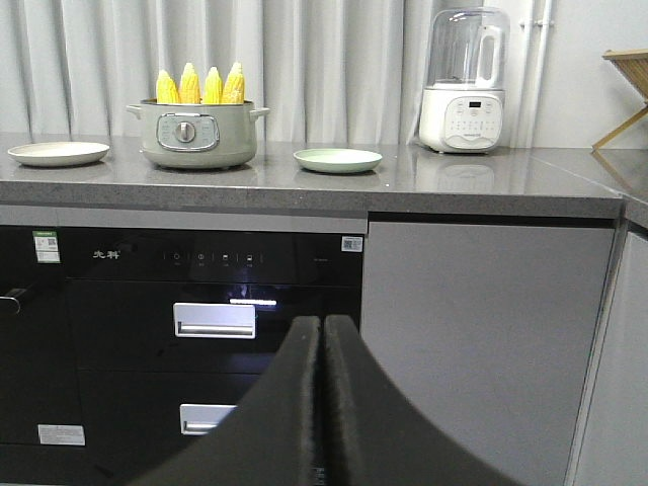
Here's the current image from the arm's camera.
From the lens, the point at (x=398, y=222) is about nine hundred thirty-four millimetres away.
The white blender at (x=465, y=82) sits one thousand three hundred eighteen millimetres from the camera.
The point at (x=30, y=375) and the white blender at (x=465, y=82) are one thousand two hundred twenty-three millimetres apart.
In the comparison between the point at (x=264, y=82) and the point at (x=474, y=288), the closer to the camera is the point at (x=474, y=288).
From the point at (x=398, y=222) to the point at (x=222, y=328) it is four hundred thirteen millimetres.
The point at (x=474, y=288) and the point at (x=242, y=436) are nine hundred fifty-five millimetres apart.
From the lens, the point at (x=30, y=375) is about one thousand forty-eight millimetres away.
